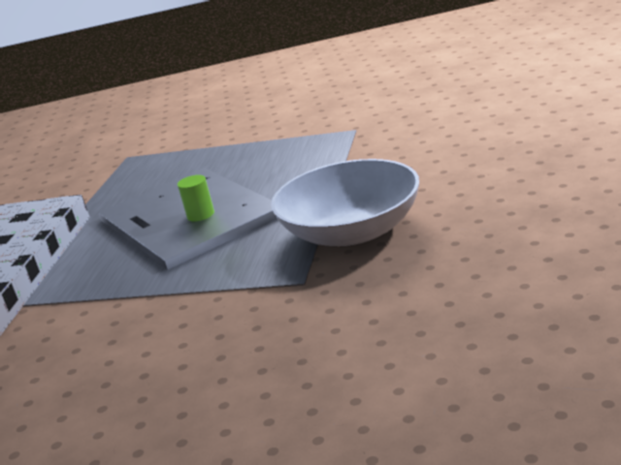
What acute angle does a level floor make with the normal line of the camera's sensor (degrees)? 27 deg
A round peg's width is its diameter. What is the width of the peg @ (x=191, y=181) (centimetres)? 2.9 cm
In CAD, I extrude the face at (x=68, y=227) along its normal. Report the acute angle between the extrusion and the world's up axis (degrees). 90 deg
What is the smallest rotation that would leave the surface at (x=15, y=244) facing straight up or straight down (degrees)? 0 deg
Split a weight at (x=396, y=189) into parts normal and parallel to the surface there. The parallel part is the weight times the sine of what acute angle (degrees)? 50 deg
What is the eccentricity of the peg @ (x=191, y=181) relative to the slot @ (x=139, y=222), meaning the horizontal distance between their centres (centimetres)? 6.8 cm
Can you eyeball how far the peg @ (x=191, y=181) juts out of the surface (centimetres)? 3.9 cm
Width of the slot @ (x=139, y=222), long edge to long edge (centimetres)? 0.9 cm
